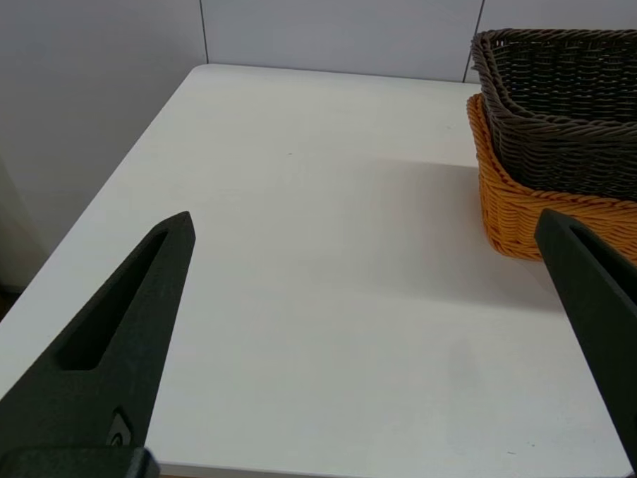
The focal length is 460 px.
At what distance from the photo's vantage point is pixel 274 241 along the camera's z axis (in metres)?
0.405

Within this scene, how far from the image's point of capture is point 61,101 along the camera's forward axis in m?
0.778

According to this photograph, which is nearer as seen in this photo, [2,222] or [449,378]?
[449,378]

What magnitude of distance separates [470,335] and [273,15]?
1.746ft

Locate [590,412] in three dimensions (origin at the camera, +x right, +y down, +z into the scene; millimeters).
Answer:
(181, 116, 292)

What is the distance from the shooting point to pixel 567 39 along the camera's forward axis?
417mm

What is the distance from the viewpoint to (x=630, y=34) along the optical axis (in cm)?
40.8

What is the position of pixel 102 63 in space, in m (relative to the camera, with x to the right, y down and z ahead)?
(-0.337, -0.274, 0.725)

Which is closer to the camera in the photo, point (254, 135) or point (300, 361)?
point (300, 361)

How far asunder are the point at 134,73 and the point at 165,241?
2.378ft

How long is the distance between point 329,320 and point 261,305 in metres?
0.054

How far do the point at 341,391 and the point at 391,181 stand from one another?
257 mm

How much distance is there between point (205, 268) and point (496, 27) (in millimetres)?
541

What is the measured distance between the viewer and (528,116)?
0.315m

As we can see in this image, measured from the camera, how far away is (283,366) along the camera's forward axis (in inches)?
12.19

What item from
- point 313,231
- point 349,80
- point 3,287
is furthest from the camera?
point 3,287

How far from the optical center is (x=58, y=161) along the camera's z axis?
86.7cm

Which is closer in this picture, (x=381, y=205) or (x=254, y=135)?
(x=381, y=205)

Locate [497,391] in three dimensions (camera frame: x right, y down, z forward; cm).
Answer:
(12.2, 10.4, 30.2)

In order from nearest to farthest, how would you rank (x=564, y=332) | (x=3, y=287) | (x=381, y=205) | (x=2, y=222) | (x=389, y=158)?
(x=564, y=332) < (x=381, y=205) < (x=389, y=158) < (x=2, y=222) < (x=3, y=287)

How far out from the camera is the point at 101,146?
83.5 centimetres

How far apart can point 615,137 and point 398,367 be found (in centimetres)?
21.3

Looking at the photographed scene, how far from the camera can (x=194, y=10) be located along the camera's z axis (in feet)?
2.158
